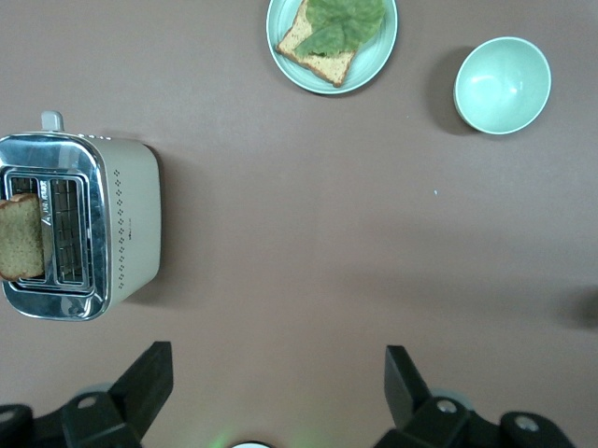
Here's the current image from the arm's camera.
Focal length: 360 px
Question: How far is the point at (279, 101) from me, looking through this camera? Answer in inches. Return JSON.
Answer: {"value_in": 23.3}

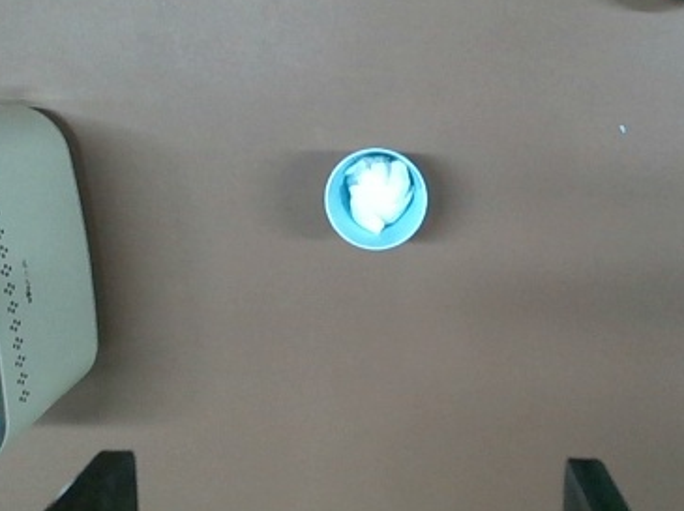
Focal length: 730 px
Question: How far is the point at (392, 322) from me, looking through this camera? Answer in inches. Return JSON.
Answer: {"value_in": 25.6}

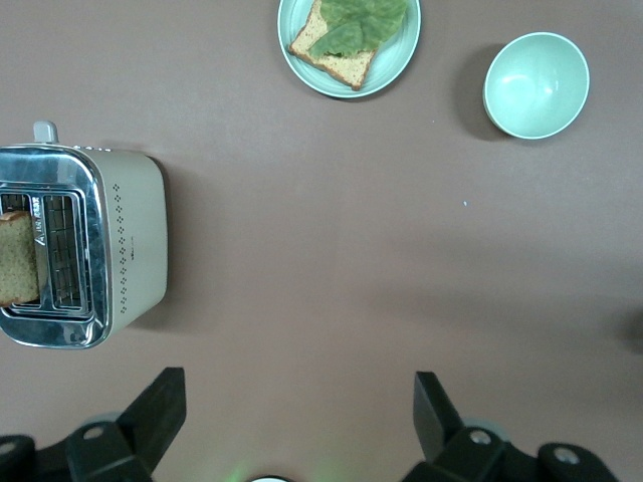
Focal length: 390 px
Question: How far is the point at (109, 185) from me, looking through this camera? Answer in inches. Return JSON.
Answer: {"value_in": 18.5}

